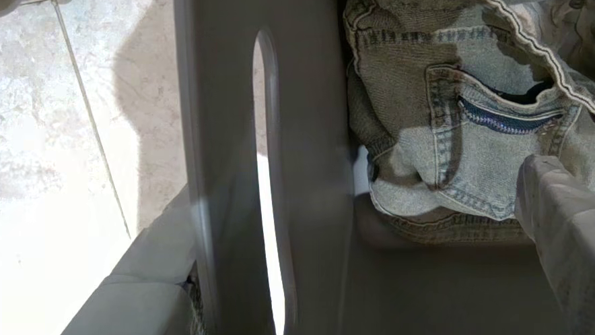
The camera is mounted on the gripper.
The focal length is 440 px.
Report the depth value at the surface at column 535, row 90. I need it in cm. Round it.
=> 23 cm
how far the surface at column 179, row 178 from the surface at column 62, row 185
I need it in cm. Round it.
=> 11 cm
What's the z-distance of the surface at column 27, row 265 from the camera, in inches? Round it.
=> 18 in
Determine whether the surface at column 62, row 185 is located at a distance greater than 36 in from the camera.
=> No
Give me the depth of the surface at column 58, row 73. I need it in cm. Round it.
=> 42 cm
